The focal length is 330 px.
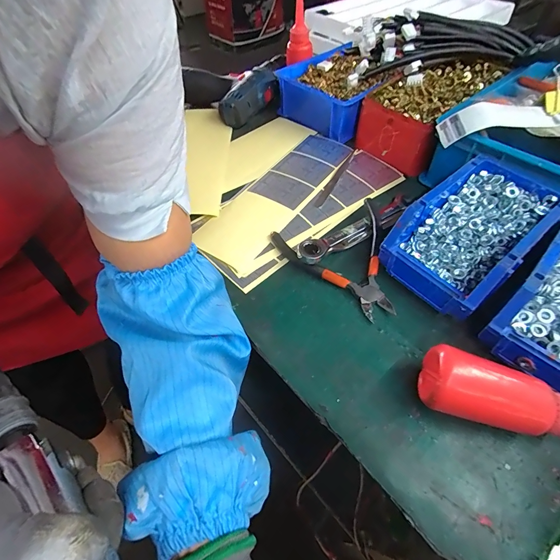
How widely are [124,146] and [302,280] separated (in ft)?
0.702

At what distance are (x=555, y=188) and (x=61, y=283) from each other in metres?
0.606

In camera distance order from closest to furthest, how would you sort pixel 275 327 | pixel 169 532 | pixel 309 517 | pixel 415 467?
pixel 169 532, pixel 415 467, pixel 275 327, pixel 309 517

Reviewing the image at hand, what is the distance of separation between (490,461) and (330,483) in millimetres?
440

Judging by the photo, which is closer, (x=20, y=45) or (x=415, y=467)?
(x=20, y=45)

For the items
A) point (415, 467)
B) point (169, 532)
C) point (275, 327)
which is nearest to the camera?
point (169, 532)

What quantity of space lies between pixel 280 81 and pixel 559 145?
381 millimetres

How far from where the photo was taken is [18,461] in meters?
0.201

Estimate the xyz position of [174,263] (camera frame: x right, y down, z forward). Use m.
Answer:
(-0.081, -0.013, 0.248)

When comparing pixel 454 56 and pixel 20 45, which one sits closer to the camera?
pixel 20 45

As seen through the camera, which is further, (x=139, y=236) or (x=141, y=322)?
(x=141, y=322)

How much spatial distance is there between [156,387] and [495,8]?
96.3 centimetres

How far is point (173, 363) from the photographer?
233 millimetres

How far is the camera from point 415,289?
1.049 ft

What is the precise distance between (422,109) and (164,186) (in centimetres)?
39.4

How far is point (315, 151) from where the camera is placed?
0.485 metres

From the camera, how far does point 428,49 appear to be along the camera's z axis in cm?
48.8

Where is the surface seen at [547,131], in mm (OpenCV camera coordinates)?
(300, -166, 365)

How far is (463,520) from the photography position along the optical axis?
218 mm

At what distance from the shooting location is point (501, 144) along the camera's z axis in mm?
353

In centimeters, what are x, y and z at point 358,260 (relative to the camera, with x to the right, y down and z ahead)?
(8.6, -2.1, 35.6)

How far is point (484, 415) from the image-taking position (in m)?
0.244

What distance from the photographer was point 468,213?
0.331m
